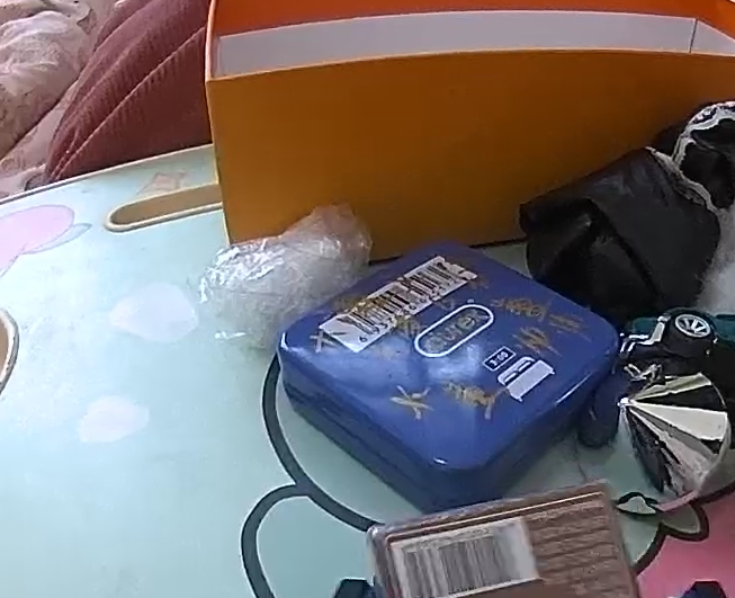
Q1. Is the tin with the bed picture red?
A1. No, it's blue.

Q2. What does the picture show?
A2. A blue tin sits on a pastel patterned table among an open orange box, a crumpled clear wrapper, a brown package with a barcode and some dark and shiny items.

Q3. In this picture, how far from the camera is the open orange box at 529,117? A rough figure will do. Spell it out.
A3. one hundred ninety-two millimetres

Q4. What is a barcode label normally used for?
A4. It is scanned to identify a product.

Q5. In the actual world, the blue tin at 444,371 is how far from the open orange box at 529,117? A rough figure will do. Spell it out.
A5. eighty-five millimetres

